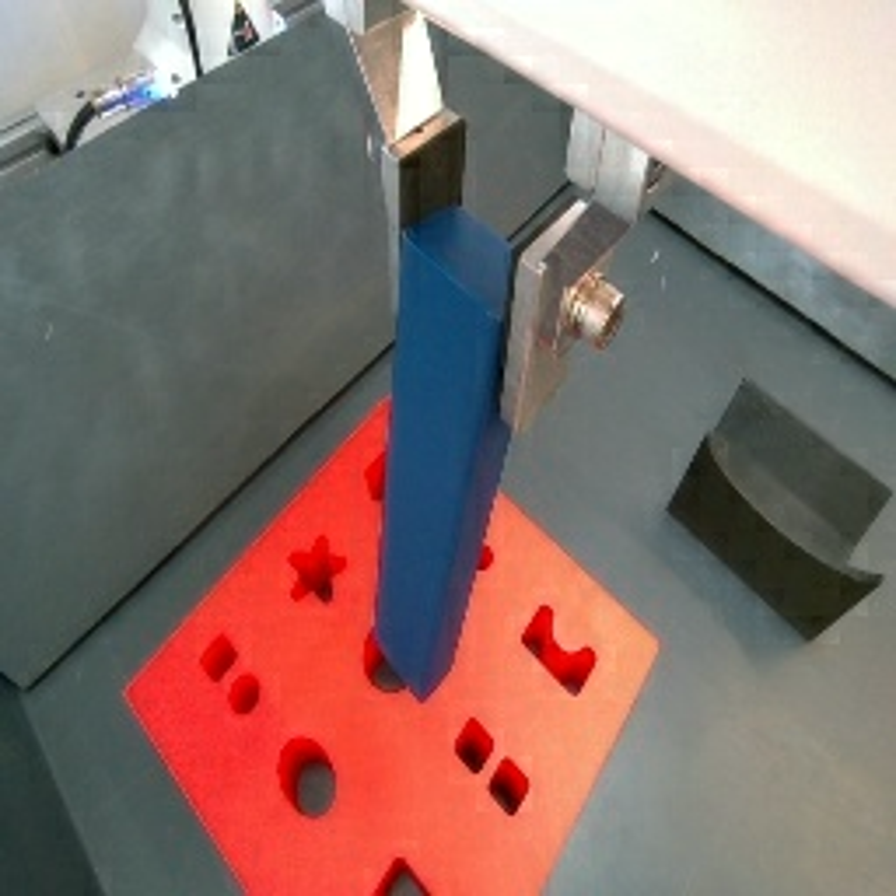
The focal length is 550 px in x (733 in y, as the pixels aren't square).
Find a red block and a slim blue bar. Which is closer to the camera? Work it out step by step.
Red block: pixel (278, 684), depth: about 32.0 cm
Slim blue bar: pixel (449, 435), depth: about 15.3 cm
Comparison: 15.3 < 32.0
Answer: slim blue bar
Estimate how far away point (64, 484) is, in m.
0.36
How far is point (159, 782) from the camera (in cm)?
34.2
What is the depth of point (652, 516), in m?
0.43
